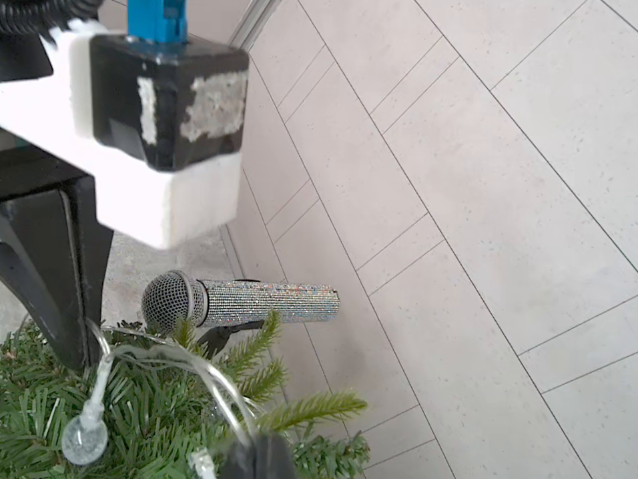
Looking at this photo, what's the depth of the point at 550,301?
483 millimetres

How far back from the lens is the point at 367,58?
634 millimetres

Depth of the point at 525,89 from the viewer?
497 millimetres

Need depth of the point at 228,321 from the camera.
395 millimetres

Tell me the distance from the viewpoint to the point at 214,70.
103 millimetres

